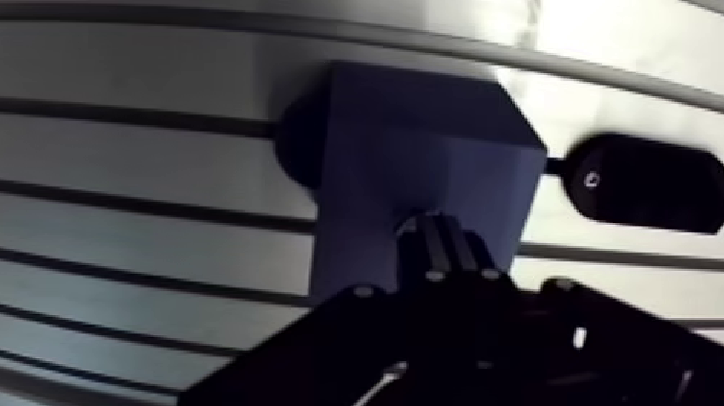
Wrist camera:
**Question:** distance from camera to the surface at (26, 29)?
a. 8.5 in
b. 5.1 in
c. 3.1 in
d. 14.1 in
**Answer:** a

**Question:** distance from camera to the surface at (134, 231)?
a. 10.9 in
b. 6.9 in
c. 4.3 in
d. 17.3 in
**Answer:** a

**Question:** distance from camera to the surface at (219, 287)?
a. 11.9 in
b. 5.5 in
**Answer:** a

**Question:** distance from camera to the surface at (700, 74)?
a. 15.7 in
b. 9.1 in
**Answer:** b

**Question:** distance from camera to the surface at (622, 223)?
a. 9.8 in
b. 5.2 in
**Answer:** a

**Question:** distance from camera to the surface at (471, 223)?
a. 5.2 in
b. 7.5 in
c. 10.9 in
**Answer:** b

